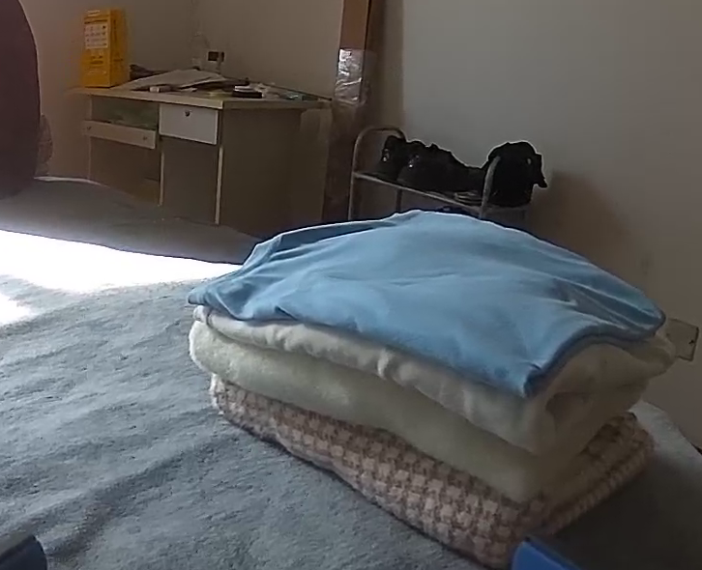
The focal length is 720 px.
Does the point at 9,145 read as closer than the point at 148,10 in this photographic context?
Yes

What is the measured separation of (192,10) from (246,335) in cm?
248.0

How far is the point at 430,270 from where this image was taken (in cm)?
48.1

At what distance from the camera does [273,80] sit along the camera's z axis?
247.2cm

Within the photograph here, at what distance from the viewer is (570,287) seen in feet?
1.58

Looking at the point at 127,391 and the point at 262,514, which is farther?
the point at 127,391

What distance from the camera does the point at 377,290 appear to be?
0.44m

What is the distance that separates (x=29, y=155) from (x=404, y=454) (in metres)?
1.40

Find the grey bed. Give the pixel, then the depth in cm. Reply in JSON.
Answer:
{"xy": [120, 503], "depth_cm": 44.2}

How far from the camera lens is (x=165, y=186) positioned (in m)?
2.16

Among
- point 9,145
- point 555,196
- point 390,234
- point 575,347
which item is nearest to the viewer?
point 575,347

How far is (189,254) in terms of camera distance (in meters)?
1.04

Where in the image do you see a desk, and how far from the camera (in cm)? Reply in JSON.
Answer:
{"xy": [197, 146], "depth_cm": 203.8}

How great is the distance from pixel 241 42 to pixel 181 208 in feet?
2.56

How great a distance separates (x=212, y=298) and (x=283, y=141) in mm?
1695

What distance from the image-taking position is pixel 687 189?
1613 mm

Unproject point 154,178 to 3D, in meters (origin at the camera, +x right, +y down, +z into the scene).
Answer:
(-0.614, -0.347, 2.218)

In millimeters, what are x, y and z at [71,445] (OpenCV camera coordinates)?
(-209, 118, 503)

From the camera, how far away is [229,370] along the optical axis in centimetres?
51.6
